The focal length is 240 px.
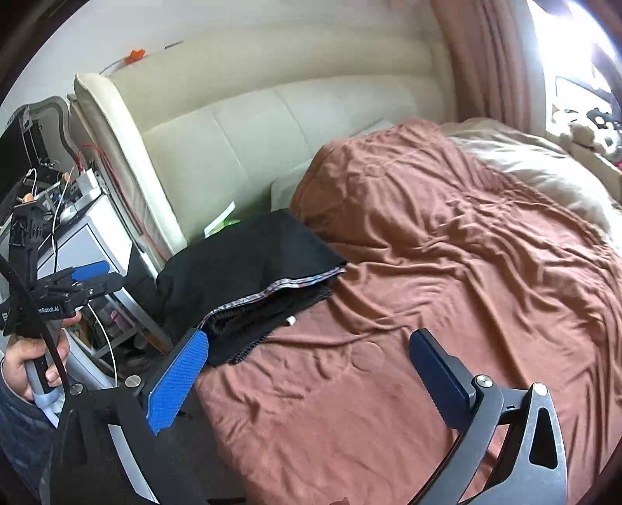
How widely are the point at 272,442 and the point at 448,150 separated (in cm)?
81.7

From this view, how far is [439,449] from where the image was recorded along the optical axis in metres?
0.251

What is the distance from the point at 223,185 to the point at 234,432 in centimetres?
74.7

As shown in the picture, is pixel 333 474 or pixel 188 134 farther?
pixel 188 134

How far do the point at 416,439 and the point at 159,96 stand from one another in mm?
994

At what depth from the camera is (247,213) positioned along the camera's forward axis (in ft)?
2.940

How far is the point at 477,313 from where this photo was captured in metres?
0.410

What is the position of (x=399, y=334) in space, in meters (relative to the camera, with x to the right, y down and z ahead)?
(0.170, 0.134, 0.429)

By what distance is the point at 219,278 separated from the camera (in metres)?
0.486

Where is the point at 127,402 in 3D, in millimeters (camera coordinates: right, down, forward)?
(-65, 50, 60)

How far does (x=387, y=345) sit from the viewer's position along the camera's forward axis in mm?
418

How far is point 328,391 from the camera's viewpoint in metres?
0.375

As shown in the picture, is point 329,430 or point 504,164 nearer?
point 329,430

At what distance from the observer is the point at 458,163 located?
1.828ft

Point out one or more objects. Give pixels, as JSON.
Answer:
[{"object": "white bedside cabinet", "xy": [93, 241]}]

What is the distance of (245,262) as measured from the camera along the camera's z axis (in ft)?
1.670

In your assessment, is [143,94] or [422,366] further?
[143,94]

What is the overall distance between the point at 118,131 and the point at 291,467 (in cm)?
81.6
